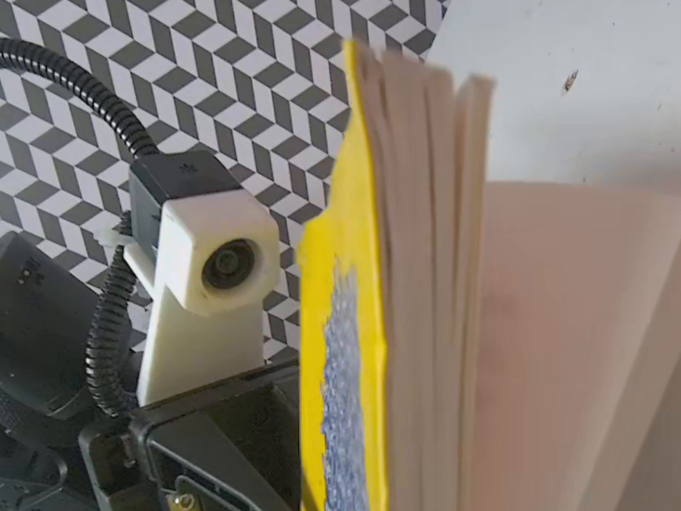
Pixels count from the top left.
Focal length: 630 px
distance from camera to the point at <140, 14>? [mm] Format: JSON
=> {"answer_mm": 617}
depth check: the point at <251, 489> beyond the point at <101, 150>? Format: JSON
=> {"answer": false}
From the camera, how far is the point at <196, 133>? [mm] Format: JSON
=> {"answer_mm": 647}
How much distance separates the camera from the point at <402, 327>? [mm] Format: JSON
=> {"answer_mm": 89}
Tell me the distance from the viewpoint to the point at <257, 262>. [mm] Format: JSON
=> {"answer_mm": 218}
